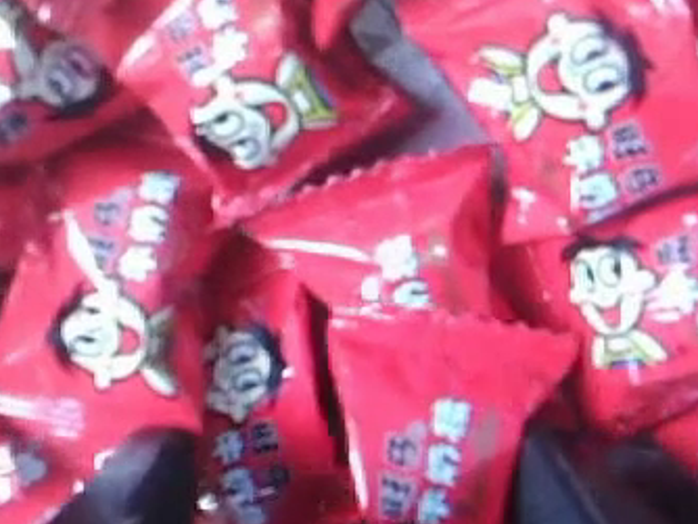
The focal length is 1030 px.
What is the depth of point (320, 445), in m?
0.12
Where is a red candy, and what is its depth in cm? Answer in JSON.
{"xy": [90, 362], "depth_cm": 11.4}
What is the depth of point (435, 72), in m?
0.12
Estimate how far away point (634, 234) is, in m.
0.12
